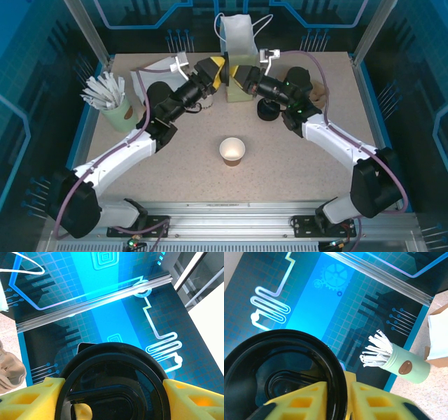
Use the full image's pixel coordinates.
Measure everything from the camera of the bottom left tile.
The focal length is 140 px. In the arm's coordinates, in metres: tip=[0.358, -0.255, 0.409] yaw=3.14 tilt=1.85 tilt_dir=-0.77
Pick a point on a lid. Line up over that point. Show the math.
Lid: pixel (112, 371)
Spot straight below the gripper: (113, 385)
Error right in the image: about -0.009 m
Error up in the image: about -0.006 m, ignoring height (the point only appears above the landing spot because of the viewpoint)
Image right, in the arm's axes = (cos(yaw), sin(yaw)) = (cos(3.14), sin(3.14)) = (-1.000, 0.002)
Image up, in the arm's axes = (-sin(yaw), cos(yaw)) = (-0.002, -1.000)
Move = error right * image right + error up * image up = -0.009 * (-1.000, 0.002) + (-0.006) * (-0.002, -1.000) = (0.009, 0.006) m
Goal = tip + move = (0.358, -0.255) + (0.009, 0.006) = (0.367, -0.249) m
Distance to move = sqrt(0.009^2 + 0.006^2) = 0.011 m
Already lined up (within 0.02 m)? 0.011 < 0.02, so yes
